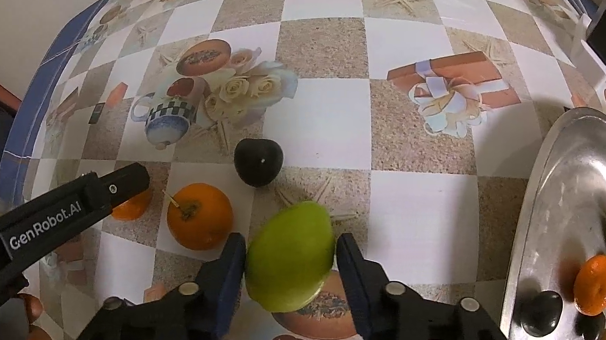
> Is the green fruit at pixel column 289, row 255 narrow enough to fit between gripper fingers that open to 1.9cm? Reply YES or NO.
NO.
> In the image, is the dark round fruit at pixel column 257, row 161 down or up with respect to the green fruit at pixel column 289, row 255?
Up.
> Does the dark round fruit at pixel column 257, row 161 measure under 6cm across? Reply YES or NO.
YES.
